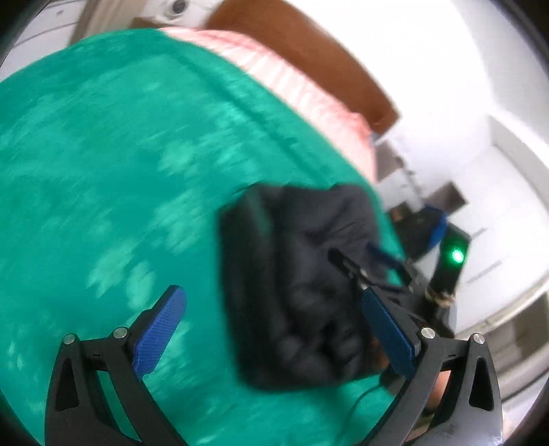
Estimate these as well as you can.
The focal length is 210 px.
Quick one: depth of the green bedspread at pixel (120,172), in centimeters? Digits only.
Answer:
22.6
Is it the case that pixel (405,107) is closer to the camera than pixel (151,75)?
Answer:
no
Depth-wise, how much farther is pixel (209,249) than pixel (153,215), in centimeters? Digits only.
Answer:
3.7
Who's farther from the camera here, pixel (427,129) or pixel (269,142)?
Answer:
pixel (427,129)
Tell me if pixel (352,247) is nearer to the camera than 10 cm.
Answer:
no
